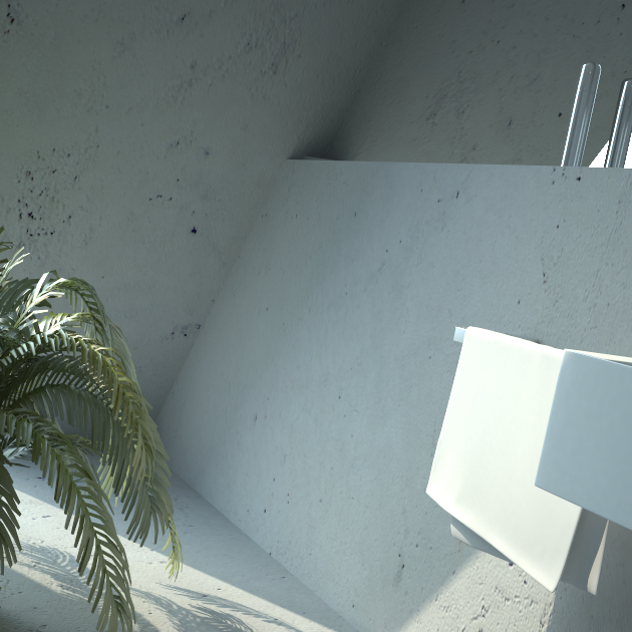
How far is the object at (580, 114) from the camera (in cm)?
189.7
